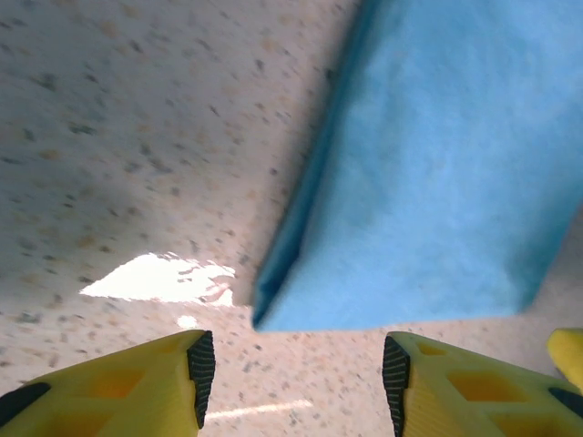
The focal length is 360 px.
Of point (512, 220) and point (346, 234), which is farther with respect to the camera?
point (512, 220)

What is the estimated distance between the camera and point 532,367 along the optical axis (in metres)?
0.398

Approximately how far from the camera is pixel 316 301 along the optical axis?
0.140 m

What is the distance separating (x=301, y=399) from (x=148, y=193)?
0.453 ft

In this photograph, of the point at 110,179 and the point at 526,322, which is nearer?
the point at 110,179

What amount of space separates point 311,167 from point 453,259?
0.388 feet

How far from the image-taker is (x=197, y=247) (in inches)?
4.78

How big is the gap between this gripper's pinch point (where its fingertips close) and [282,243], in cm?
4.7

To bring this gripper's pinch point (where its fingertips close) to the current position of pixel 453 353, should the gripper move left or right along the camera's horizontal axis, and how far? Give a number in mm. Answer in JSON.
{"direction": "right", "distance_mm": 33}

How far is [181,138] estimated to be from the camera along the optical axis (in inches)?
4.18

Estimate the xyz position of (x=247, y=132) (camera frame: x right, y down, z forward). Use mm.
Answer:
(-15, -28, 117)

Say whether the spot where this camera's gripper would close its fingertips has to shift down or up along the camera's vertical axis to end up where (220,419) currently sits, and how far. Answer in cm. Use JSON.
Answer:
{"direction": "down", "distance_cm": 5.6}

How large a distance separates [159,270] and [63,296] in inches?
1.10

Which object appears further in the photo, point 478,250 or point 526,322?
point 526,322

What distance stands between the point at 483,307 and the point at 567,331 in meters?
0.061

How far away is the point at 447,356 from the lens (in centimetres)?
7.3

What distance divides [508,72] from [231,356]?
17.9 centimetres

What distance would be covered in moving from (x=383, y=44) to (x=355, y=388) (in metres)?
0.184

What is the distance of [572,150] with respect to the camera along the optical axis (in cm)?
23.5

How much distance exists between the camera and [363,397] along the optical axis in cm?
21.9

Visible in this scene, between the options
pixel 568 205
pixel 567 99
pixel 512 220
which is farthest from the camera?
pixel 568 205

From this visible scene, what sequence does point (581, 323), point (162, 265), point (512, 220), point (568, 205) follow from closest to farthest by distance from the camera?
point (162, 265)
point (512, 220)
point (568, 205)
point (581, 323)

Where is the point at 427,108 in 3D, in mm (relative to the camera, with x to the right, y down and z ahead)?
(53, -42, 136)

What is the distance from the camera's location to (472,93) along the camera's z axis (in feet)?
0.494

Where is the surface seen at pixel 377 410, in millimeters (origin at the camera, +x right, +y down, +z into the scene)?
(57, 128, 235)

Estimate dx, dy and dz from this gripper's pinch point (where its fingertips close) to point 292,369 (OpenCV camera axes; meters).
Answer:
(-0.001, 0.039, 0.079)

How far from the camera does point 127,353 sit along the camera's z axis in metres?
0.075
